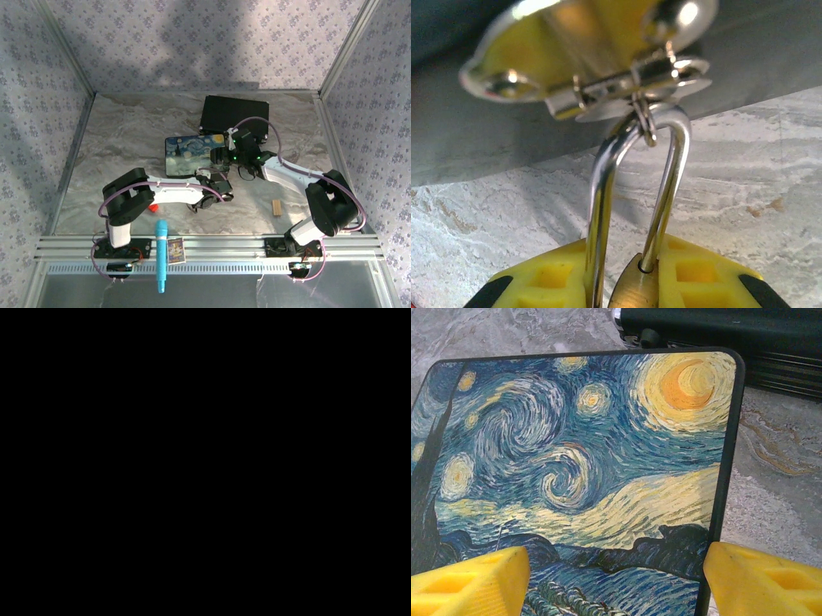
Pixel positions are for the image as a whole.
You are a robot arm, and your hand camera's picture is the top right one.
Q: Am I, at my fingertips, closer than 0.044 meters to the padlock at (633, 296)?
A) Yes
B) No
A: A
